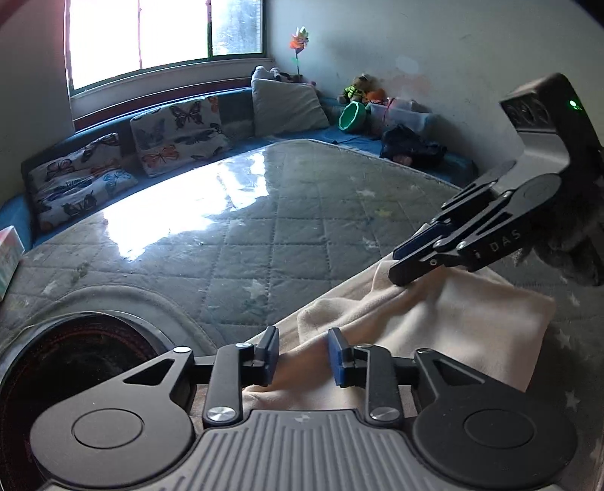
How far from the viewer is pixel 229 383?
0.245 ft

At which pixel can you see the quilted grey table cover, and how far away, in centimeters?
(287, 234), 30.8 centimeters

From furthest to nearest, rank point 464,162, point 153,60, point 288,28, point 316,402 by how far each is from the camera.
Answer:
point 288,28
point 153,60
point 464,162
point 316,402

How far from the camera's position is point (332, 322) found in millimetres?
177

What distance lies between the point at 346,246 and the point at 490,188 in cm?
15.7

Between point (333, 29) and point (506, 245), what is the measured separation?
103.18 inches

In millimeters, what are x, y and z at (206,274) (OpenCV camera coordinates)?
(-95, 6, 256)

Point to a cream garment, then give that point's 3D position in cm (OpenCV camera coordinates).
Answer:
(453, 325), at (10.0, 3.9, 17.1)

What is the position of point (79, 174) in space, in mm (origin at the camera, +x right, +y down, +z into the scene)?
(-1223, -503, 1083)

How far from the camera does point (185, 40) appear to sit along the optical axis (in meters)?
1.796

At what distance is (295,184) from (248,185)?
0.073 meters

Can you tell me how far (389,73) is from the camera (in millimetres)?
1719

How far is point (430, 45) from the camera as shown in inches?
53.81

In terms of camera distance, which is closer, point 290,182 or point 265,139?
point 290,182

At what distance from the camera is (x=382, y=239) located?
0.302 m

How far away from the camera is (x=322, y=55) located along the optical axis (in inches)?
78.98

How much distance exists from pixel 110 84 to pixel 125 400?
2.577 m

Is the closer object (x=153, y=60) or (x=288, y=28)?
(x=153, y=60)

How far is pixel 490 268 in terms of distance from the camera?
0.877 feet
